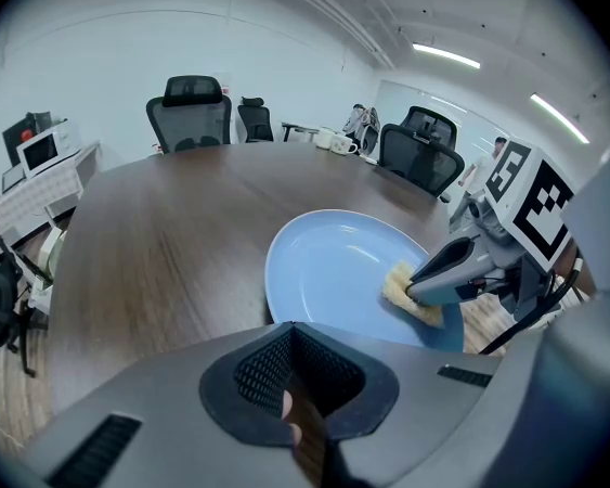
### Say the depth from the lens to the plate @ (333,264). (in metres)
0.212 m

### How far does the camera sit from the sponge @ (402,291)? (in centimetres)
18.2 cm

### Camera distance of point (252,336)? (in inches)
3.3 in

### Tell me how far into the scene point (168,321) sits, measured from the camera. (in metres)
0.113 m

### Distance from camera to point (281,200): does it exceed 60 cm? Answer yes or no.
no

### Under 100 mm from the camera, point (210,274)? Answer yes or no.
no

